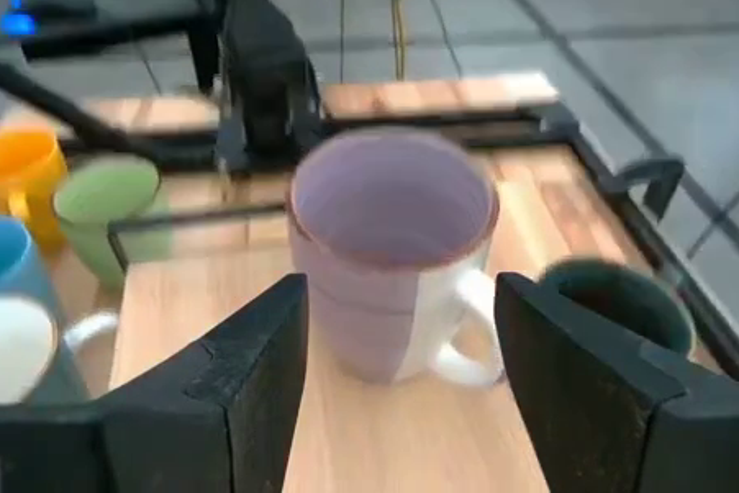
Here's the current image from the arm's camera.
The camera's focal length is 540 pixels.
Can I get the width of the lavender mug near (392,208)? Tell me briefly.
Approximately 3.0 inches.
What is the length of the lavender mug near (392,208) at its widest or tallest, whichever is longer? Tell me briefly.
Looks like 4.6 inches.
